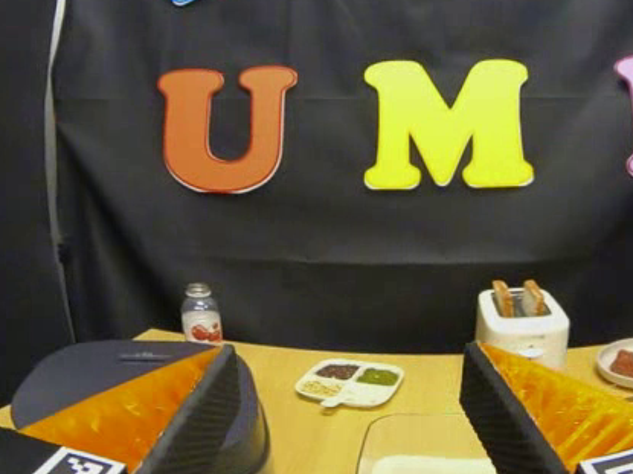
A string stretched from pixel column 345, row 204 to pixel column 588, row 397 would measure 85 cm.
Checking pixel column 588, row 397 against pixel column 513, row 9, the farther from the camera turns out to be pixel column 513, row 9.
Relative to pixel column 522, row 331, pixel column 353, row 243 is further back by 36 cm.
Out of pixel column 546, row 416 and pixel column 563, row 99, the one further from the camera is pixel column 563, row 99.
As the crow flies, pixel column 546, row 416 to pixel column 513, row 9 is 97 cm.
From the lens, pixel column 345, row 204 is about 94 cm away.
